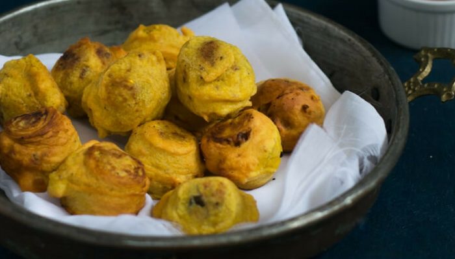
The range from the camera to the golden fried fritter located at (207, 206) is 0.516m.
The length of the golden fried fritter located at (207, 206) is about 0.050m.
